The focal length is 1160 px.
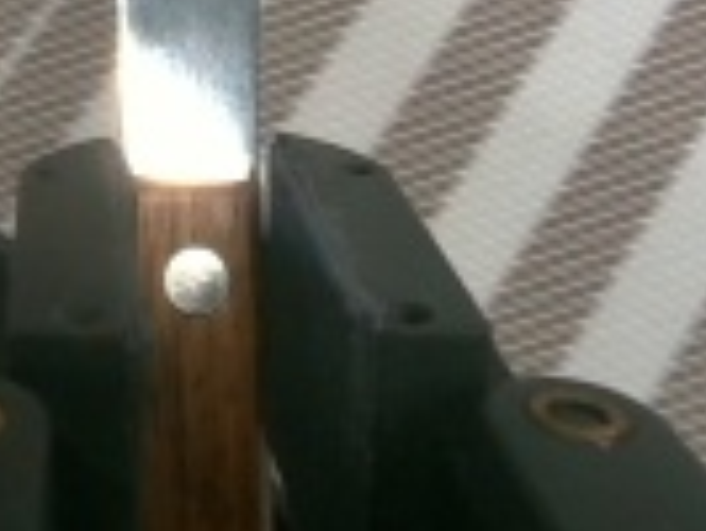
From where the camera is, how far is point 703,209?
0.160 metres

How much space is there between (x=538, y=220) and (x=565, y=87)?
18 mm

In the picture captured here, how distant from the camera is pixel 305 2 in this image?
0.503ft

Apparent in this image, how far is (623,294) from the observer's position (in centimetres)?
15.7

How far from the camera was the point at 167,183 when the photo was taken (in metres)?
0.090

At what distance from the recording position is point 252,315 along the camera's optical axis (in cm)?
8.9

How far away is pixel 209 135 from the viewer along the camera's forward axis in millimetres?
91

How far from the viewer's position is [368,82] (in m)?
0.154

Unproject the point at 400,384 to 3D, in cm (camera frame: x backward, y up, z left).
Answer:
(-7.3, -0.7, -0.2)

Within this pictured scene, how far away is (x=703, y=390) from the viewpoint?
0.515 ft

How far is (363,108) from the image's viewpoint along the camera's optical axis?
6.02 inches

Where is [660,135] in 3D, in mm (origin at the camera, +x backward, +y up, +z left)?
(-160, 17, -38)

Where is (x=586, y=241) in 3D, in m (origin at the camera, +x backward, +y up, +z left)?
(-0.157, 0.003, -0.028)
